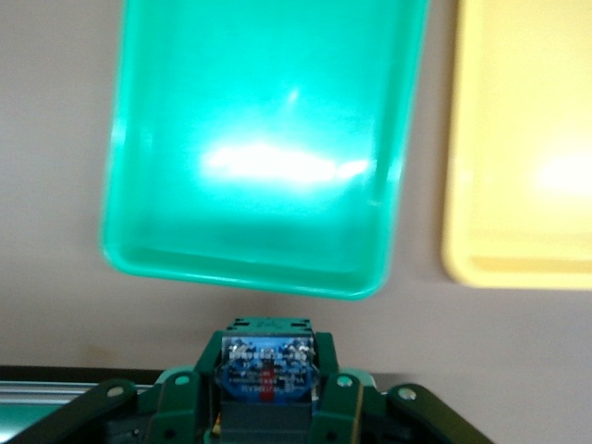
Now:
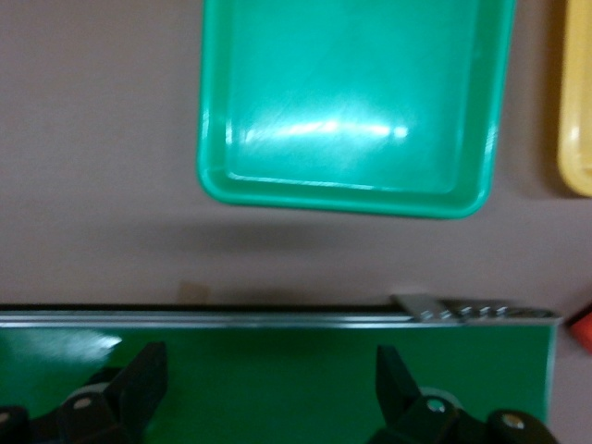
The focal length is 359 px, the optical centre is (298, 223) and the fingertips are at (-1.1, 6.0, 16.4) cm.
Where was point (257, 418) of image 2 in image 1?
out of view
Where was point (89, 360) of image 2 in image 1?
out of view
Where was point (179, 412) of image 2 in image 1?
out of view
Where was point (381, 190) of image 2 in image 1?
[286, 266]
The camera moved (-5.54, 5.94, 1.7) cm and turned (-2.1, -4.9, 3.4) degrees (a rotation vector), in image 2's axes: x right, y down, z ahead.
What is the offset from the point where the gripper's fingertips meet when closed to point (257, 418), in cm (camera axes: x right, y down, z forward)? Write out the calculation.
In image 1: out of view, so can't triangulate
Estimated depth: about 28.2 cm
Right of the camera: about -3.2 cm
Down from the camera: about 15.5 cm
From the fingertips = (right, down, depth) - fingertips = (-3.2, 15.5, 28.2) - (-1.1, 6.0, 16.4) = (-2.1, 9.5, 11.8) cm
If I closed now, would that point be between the fingertips? no
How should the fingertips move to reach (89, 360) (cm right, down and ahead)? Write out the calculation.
In image 1: out of view, so can't triangulate
Estimated depth: about 27.6 cm
Right of the camera: about -16.3 cm
Down from the camera: about 10.7 cm
From the fingertips = (right, down, depth) - fingertips = (-16.3, 10.7, 27.6) - (-1.1, 6.0, 16.4) = (-15.2, 4.7, 11.2) cm
If I closed now, would that point be between the fingertips? no
